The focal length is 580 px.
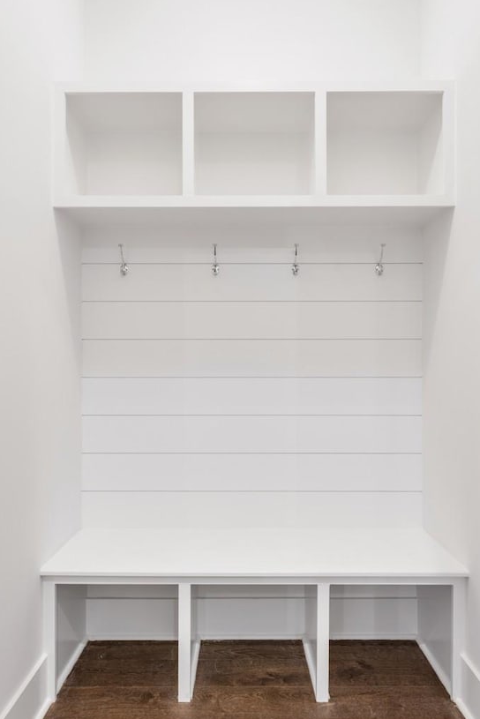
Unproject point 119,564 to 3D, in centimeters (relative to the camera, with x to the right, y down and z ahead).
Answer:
(-44, 76, 214)

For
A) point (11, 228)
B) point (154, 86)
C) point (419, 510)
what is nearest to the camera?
point (11, 228)

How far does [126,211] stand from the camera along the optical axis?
2.25 meters

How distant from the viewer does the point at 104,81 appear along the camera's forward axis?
2224 mm

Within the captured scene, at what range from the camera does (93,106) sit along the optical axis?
2.33m

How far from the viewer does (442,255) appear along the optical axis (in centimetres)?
234

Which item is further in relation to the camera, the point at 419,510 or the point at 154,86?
the point at 419,510

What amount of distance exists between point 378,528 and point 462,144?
5.29ft

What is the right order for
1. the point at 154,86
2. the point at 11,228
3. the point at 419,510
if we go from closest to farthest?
the point at 11,228 < the point at 154,86 < the point at 419,510

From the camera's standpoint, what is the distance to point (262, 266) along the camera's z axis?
8.56 feet

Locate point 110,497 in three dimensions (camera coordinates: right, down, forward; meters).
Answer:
(-0.58, 0.62, 2.60)

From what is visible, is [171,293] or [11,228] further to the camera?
[171,293]

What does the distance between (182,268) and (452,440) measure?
1.35 m

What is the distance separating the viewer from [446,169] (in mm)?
2194

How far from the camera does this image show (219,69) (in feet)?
8.46

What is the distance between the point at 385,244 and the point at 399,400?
2.29ft

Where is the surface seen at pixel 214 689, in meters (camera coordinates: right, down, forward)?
(-0.09, 1.24, 2.18)

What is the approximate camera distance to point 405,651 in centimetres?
249

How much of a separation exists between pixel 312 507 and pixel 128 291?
127cm

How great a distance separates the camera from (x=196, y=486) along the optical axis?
2.60 metres

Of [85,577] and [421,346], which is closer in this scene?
[85,577]

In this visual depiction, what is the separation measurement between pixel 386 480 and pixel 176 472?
0.94m

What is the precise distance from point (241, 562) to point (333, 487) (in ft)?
2.07
